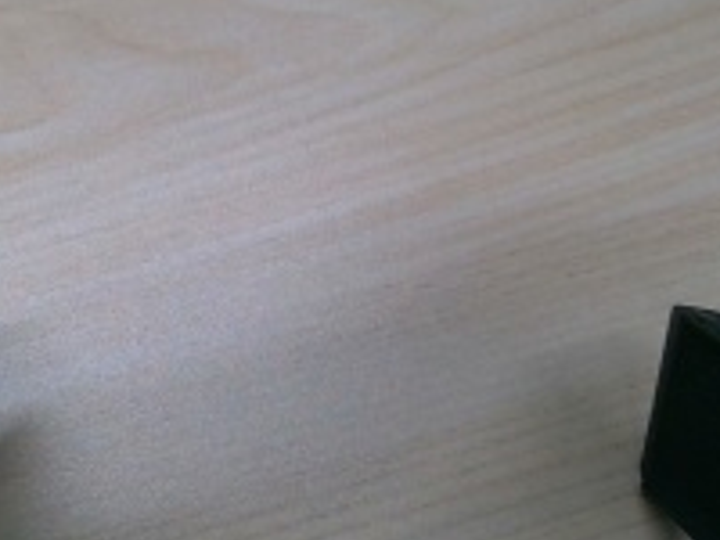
What's the spatial distance between the spot at <642, 289> and the spot at <376, 495>? Answer in inches. No need to be exact.
-> 2 in
Between the spot at <336, 199> and the spot at <160, 538>, which is at greater depth?
A) the spot at <160, 538>
B) the spot at <336, 199>
-> B
Which one's nearer, the spot at <642, 289> or the spot at <376, 495>?
A) the spot at <376, 495>
B) the spot at <642, 289>
-> A
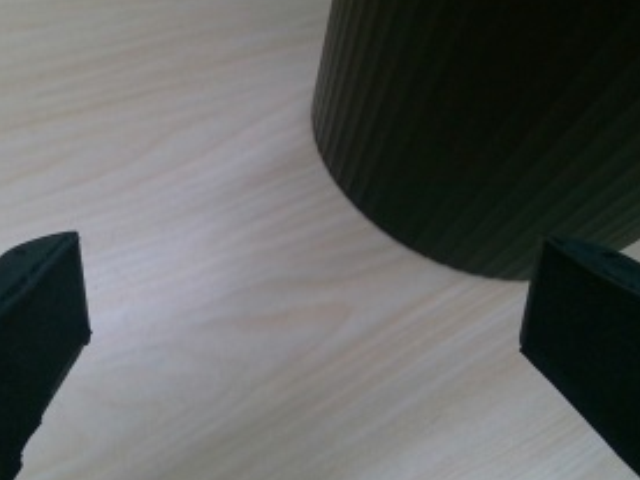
What's the spatial distance between the spot at <615, 323> and the spot at <328, 205>?
A) 11 in
B) 8 in
-> B
Between the spot at <170, 279> and the spot at <615, 323>, which is at greater depth?
A) the spot at <615, 323>
B) the spot at <170, 279>
-> B
Which one's nearer, the spot at <597, 339> or the spot at <325, 339>?
A) the spot at <325, 339>
B) the spot at <597, 339>
-> B
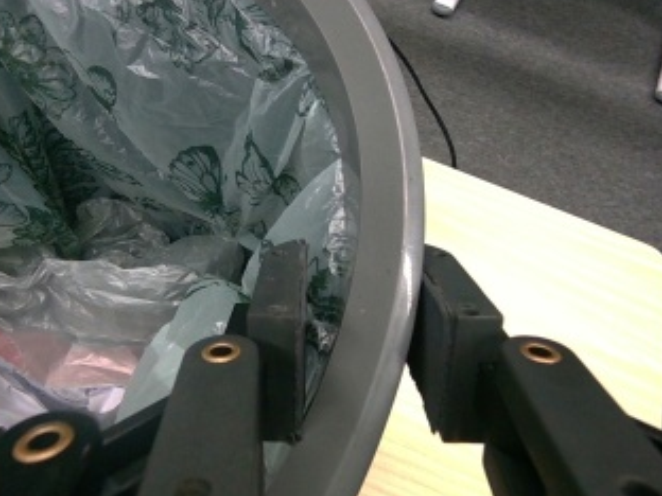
What's the spatial distance between the spot at <387, 463> and the spot at <469, 92>?
A) 51 in
B) 229 in
C) 108 in
D) 24 in
-> A
Between the spot at <132, 227> and the spot at <196, 314>, which is at greater depth?
A) the spot at <196, 314>
B) the spot at <132, 227>
-> B
Which one's nearer, the spot at <37, 380> or the spot at <607, 285>?
A) the spot at <607, 285>
B) the spot at <37, 380>
-> B
